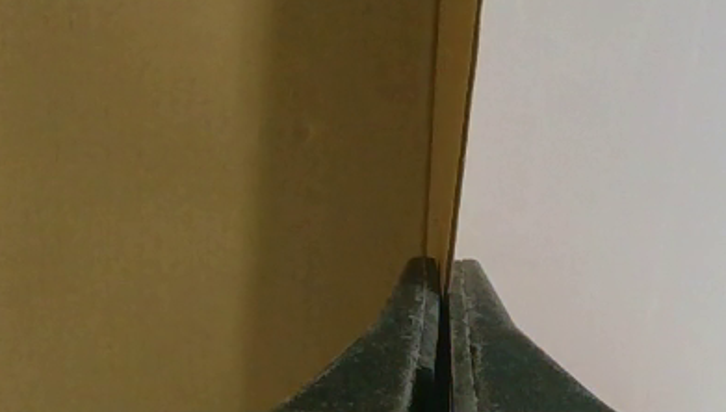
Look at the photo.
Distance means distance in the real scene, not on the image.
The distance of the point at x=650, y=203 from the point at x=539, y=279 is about 7.9 centimetres.
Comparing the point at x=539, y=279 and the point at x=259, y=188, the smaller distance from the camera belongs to the point at x=259, y=188.
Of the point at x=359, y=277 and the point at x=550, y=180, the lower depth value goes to the point at x=359, y=277.
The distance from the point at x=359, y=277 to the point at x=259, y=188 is 3.2 centimetres.
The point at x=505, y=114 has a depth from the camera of 44.9 centimetres.
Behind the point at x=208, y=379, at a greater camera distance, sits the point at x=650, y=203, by 21.2 centimetres.
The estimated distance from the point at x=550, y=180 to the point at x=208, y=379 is 28.2 centimetres.
